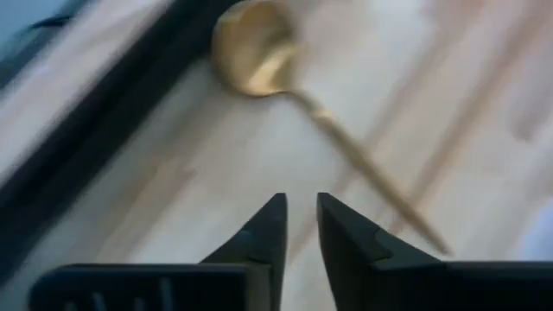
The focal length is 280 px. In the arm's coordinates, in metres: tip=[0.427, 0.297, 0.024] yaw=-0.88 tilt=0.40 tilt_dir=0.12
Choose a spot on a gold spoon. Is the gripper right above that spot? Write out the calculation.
Gold spoon: at (256, 47)
Where the gripper would land: (287, 196)
Error right in the picture ≈ -0.018 m
Error up in the picture ≈ 0.064 m
Picture right, in the arm's axes = (cos(yaw), sin(yaw)) = (cos(-0.88), sin(-0.88)) = (0.637, -0.771)
Picture up, in the arm's axes = (-sin(yaw), cos(yaw)) = (0.771, 0.637)
Move = error right × picture right + error up × picture up = -0.018 × (0.637, -0.771) + 0.064 × (0.771, 0.637) = (0.038, 0.055) m
New position = tip + move = (0.427, 0.297) + (0.038, 0.055) = (0.465, 0.352) m
Distance to move = √(0.038² + 0.055²) = 0.067 m
Lined up (within 0.02 m)? 0.067 ≥ 0.02, so no
